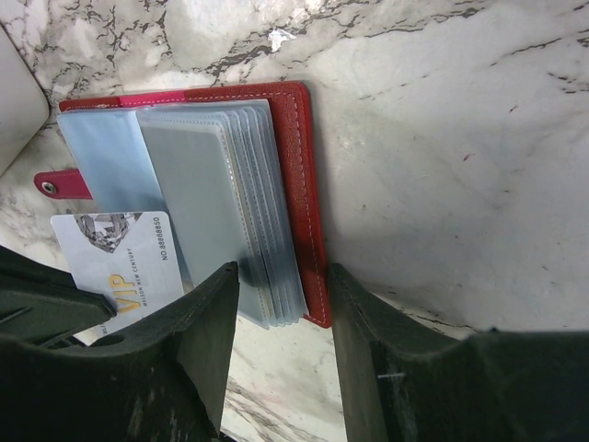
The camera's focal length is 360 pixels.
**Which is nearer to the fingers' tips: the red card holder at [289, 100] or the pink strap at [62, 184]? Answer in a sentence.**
The red card holder is the closer one.

